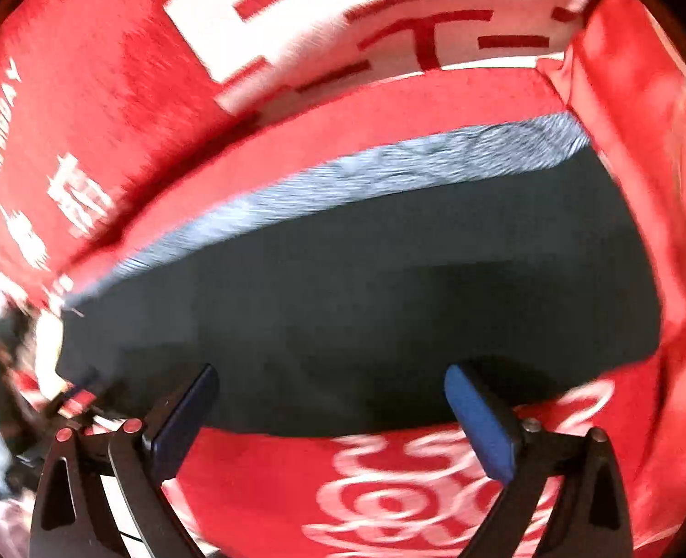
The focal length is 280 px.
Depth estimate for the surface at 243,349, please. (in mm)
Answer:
163 mm.
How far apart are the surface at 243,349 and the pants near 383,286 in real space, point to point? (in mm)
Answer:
94 mm.
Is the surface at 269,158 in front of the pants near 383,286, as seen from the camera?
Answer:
No.
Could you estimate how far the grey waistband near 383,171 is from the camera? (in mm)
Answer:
145 mm.
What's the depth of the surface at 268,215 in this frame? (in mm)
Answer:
166 mm.
